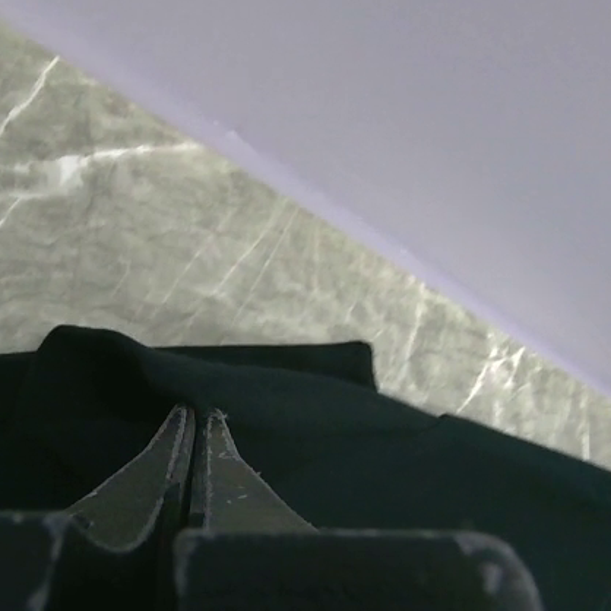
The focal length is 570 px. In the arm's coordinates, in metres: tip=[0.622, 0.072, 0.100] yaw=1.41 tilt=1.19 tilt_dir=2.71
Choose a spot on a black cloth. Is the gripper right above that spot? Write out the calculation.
Black cloth: pixel (57, 414)
Going straight down, the gripper lands at: (92, 436)
Error right in the image ≈ -0.013 m
Error up in the image ≈ 0.007 m
Image right, in the arm's axes = (cos(yaw), sin(yaw)) = (cos(1.41), sin(1.41)) = (0.160, 0.987)
Image up, in the arm's axes = (-sin(yaw), cos(yaw)) = (-0.987, 0.160)
Move = error right * image right + error up * image up = -0.013 * (0.160, 0.987) + 0.007 * (-0.987, 0.160) = (-0.009, -0.012) m
New position = tip + move = (0.622, 0.072) + (-0.009, -0.012) = (0.613, 0.060) m
Distance to move = sqrt((-0.009)^2 + (-0.012)^2) = 0.015 m
Lined up (within 0.02 m)? 0.015 < 0.02, so yes
